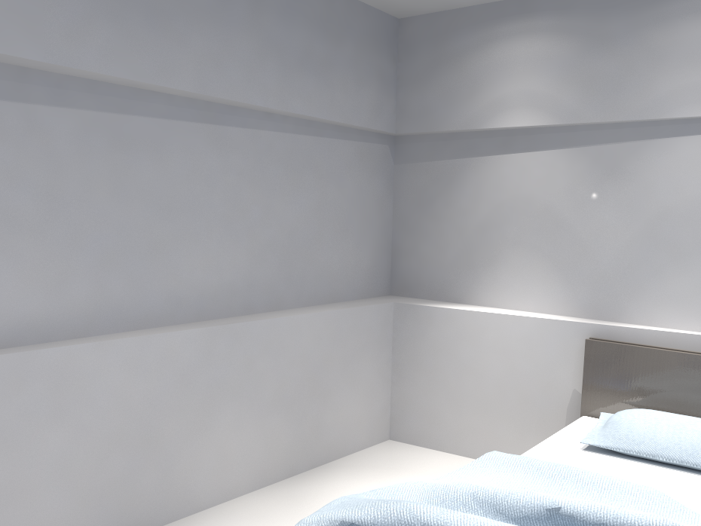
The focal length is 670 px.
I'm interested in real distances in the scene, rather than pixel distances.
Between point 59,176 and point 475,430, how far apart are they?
106 inches

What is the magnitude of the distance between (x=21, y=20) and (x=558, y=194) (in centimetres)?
284

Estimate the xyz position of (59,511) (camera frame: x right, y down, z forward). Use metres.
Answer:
(-1.18, 1.01, 2.75)

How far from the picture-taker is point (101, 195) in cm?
291

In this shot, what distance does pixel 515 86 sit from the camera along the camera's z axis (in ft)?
12.8

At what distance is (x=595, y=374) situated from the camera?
11.6 feet

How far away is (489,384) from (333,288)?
43.6 inches

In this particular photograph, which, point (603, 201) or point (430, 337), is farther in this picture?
point (430, 337)

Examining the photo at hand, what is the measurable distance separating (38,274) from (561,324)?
2.66 m

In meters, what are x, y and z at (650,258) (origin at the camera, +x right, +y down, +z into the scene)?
(1.61, -0.02, 3.56)

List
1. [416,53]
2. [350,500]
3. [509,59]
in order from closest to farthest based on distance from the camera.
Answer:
[350,500] < [509,59] < [416,53]

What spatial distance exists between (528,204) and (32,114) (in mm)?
2688

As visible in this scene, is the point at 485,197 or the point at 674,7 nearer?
the point at 674,7

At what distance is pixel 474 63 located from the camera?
4058 millimetres

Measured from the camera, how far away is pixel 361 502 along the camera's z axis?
2.14 metres

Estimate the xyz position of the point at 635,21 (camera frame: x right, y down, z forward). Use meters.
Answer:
(1.51, -1.28, 3.49)

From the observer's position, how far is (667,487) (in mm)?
2612

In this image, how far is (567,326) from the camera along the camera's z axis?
3.71 metres

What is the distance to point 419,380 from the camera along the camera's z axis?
4.22m

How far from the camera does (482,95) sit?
4034 millimetres

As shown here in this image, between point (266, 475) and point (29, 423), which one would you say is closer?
point (29, 423)

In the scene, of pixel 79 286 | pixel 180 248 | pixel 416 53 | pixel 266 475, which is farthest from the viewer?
pixel 416 53

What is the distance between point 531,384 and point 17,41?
305cm
